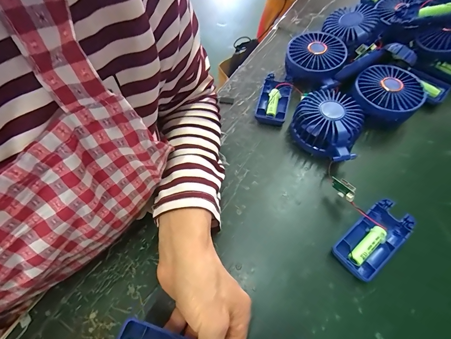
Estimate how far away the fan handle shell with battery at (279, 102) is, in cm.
37.5
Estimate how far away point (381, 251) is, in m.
0.261
